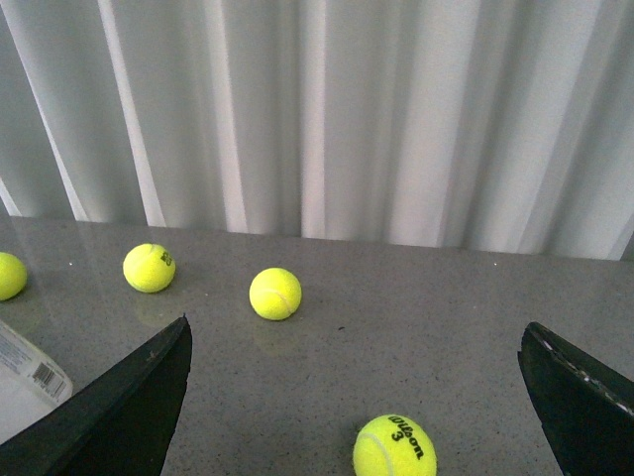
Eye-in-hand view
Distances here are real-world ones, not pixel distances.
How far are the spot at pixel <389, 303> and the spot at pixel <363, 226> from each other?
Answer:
About 7.6 in
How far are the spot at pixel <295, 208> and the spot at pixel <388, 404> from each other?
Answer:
About 15.5 in
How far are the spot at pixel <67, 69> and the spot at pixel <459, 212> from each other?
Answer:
About 26.6 in
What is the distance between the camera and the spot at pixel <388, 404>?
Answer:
About 16.2 in
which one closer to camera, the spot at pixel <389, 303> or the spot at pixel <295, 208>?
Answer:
The spot at pixel <389, 303>
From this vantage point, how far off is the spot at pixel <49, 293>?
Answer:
About 22.2 in
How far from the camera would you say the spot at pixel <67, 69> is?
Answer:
About 23.9 in
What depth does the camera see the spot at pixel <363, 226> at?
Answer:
About 27.9 in
